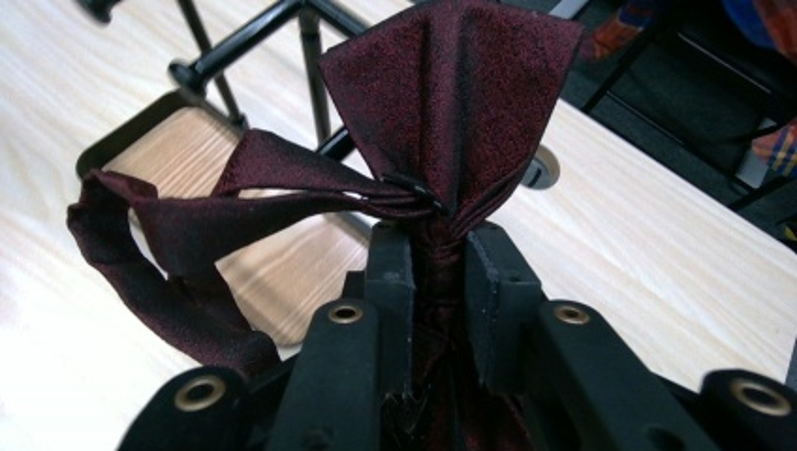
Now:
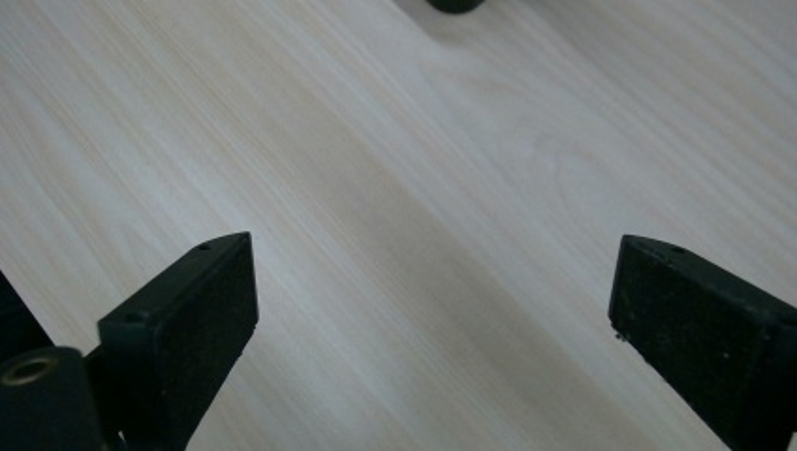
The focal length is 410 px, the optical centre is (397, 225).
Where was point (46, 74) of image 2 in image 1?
out of view
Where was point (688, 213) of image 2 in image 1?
out of view
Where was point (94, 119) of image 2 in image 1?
out of view
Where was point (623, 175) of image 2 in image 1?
out of view
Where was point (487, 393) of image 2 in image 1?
out of view
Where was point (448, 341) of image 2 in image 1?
out of view
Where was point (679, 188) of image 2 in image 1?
out of view
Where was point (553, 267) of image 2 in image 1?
out of view
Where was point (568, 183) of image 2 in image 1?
out of view
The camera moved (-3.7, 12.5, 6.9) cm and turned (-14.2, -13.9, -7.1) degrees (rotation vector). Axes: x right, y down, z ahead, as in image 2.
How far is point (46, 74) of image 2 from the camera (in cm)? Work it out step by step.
Match in image 1: out of view, so can't triangulate
Estimated depth: about 23.8 cm
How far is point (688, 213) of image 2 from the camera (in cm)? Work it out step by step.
Match in image 1: out of view, so can't triangulate
Estimated depth: about 20.1 cm
